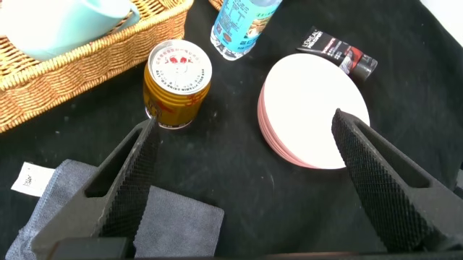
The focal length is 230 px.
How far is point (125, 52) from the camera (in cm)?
26.1
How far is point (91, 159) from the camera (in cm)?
24.8
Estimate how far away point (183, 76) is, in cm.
21.6
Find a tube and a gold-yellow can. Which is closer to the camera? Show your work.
Tube: at (322, 45), depth ≈ 39.1 cm
Gold-yellow can: at (179, 67), depth ≈ 21.6 cm
Depths: 21.6 < 39.1
Answer: gold-yellow can
